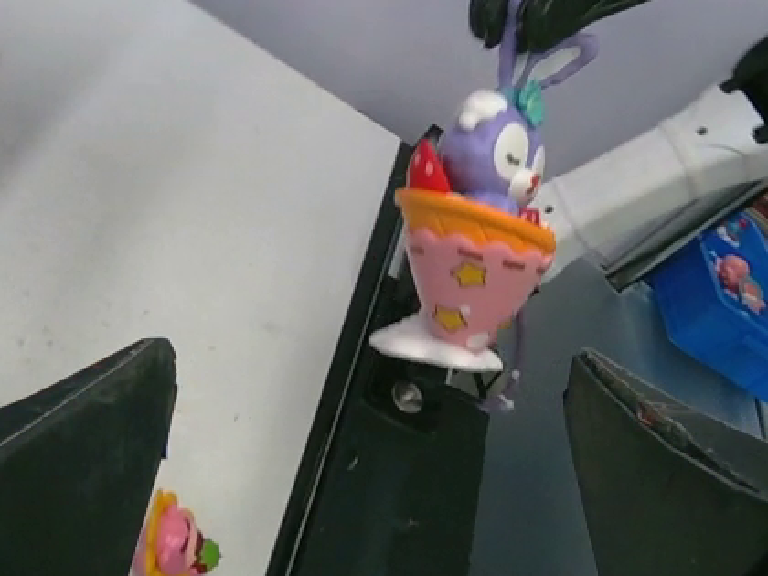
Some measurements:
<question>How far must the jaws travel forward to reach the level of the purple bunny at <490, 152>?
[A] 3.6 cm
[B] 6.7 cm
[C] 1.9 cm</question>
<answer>B</answer>
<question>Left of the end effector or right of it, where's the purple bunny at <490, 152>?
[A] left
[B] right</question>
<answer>B</answer>
